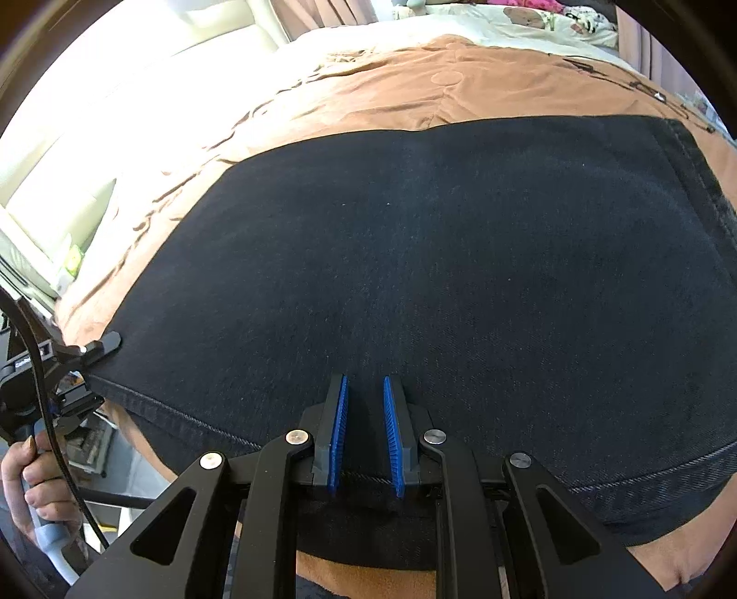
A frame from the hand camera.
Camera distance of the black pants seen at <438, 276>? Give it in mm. 139 mm
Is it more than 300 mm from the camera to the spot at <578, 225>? nope
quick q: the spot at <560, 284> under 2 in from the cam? nope
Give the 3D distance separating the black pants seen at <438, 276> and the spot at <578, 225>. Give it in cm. 9.2 cm
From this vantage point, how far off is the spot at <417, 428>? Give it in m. 0.083 m
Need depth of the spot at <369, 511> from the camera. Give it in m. 0.090 m
